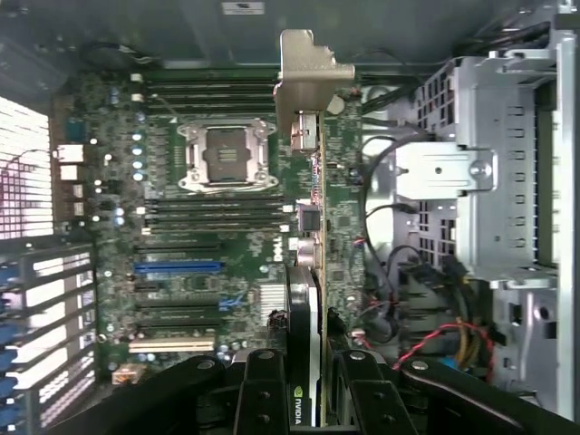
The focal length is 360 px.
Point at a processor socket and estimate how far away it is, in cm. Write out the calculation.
Location: (227, 149)
Opposite edges: (186, 156), (267, 154)
Apparent size = √((267 - 186)² + (156 - 154)²) = 81 px
True size ≈ 8.4 cm
Depth = focal length × true size / apparent size = 360 × 8.4 / 81 = 37.3 cm
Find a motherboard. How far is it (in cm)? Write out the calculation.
Location: (196, 201)
Opposite edges: (87, 229), (357, 191)
Apparent size = √((357 - 87)² + (229 - 191)²) = 273 px
True size ≈ 28.7 cm
Depth = focal length × true size / apparent size = 360 × 28.7 / 273 = 37.8 cm
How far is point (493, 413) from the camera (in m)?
0.079
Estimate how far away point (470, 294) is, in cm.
29.8
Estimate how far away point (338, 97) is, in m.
0.371
